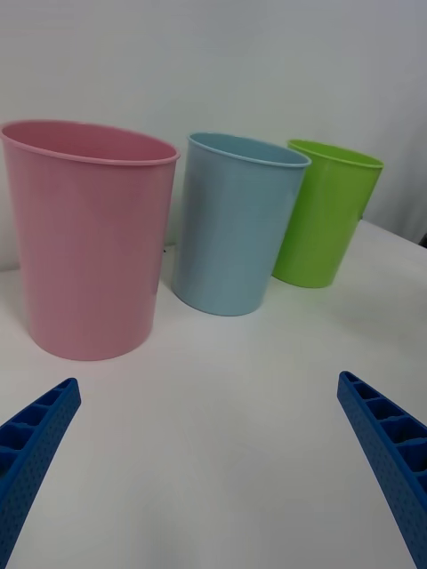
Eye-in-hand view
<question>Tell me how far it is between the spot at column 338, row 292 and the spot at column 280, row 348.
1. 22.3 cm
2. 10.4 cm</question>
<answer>1</answer>
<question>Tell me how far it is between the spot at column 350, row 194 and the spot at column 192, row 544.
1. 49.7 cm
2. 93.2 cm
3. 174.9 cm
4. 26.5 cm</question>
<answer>1</answer>
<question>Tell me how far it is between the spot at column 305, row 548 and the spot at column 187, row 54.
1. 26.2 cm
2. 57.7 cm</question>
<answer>2</answer>
